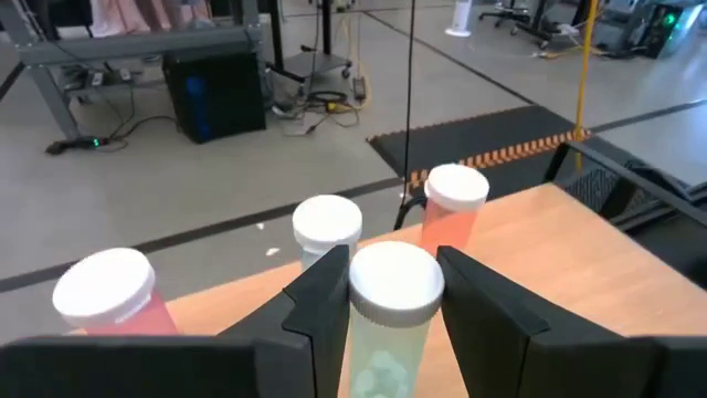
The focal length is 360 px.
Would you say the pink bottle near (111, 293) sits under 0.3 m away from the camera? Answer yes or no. Yes.
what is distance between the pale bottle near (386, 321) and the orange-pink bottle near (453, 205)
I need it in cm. It comes to 7.4 cm.
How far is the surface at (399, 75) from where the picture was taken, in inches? It's about 116.3 in away.
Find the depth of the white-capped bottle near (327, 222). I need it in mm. Approximately 137 mm.
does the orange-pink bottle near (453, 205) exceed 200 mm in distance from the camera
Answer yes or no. No.
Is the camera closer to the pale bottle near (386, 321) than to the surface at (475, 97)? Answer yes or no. Yes.
